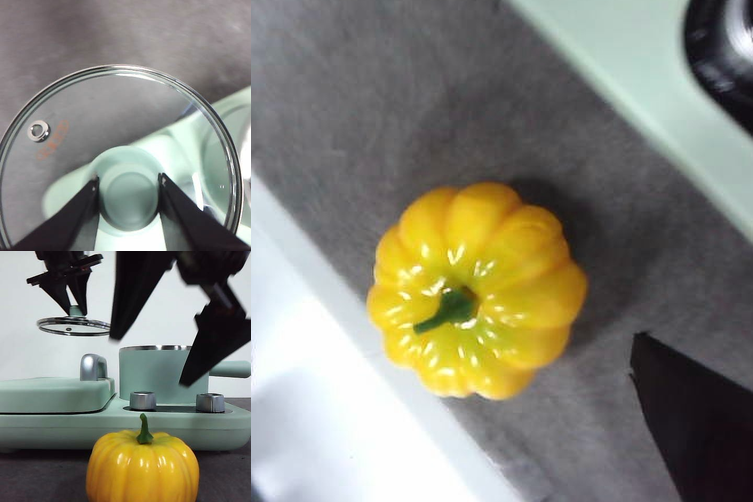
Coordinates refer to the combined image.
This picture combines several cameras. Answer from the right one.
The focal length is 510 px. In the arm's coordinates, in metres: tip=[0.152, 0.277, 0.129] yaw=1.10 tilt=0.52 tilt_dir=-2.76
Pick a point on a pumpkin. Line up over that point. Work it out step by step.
Pumpkin: at (475, 286)
Spot straight below the gripper: (507, 309)
Error right in the image ≈ -0.013 m
Error up in the image ≈ 0.007 m
Image right, in the arm's axes = (cos(yaw), sin(yaw)) = (cos(1.10), sin(1.10)) = (0.454, 0.891)
Image up, in the arm's axes = (-sin(yaw), cos(yaw)) = (-0.891, 0.454)
Move = error right * image right + error up * image up = -0.013 * (0.454, 0.891) + 0.007 * (-0.891, 0.454) = (-0.012, -0.008) m
New position = tip + move = (0.152, 0.277) + (-0.012, -0.008) = (0.140, 0.269) m
Distance to move = sqrt((-0.012)^2 + (-0.008)^2) = 0.014 m
Lined up to begin with (within 0.02 m)? 0.014 < 0.02, so yes
